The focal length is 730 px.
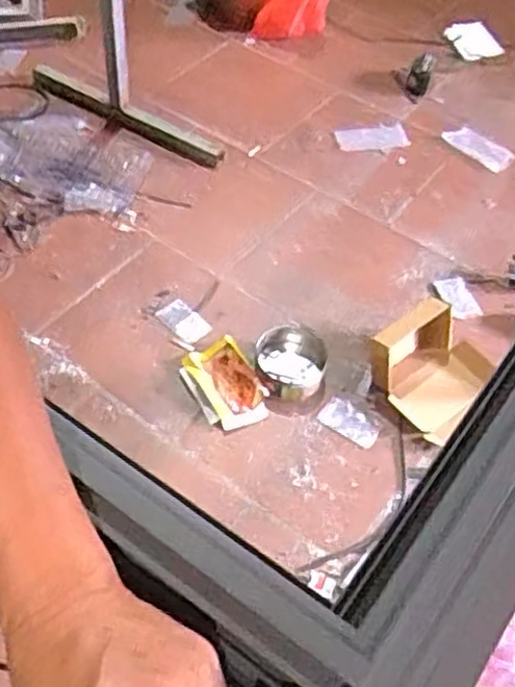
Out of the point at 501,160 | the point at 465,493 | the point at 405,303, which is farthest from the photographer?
the point at 501,160

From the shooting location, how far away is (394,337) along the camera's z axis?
1.475 m

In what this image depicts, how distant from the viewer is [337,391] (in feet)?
4.974

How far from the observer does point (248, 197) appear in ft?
6.018

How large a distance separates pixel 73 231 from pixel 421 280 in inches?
32.86

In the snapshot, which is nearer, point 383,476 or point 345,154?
point 383,476

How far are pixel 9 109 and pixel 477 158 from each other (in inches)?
48.95

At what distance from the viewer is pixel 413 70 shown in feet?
7.165

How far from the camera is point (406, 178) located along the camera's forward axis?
196.2cm

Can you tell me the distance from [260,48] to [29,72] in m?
0.683

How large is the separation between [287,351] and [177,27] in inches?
53.05

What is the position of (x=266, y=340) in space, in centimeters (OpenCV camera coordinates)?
(1.9, -0.3, 154.2)

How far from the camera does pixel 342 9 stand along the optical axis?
2.411 metres

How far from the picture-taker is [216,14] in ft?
7.567

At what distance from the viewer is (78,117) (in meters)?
1.983

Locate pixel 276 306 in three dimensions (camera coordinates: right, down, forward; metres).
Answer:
(0.041, -0.082, 1.680)

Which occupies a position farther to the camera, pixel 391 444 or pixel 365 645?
pixel 391 444

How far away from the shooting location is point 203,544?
363 mm

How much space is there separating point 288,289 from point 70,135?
0.729 meters

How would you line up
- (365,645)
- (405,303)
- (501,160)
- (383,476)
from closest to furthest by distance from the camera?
(365,645)
(383,476)
(405,303)
(501,160)

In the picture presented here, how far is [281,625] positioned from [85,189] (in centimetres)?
160.5

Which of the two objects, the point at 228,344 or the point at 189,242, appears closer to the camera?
the point at 228,344

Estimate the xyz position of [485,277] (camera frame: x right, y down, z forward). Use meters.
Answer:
(0.524, -0.149, 1.731)
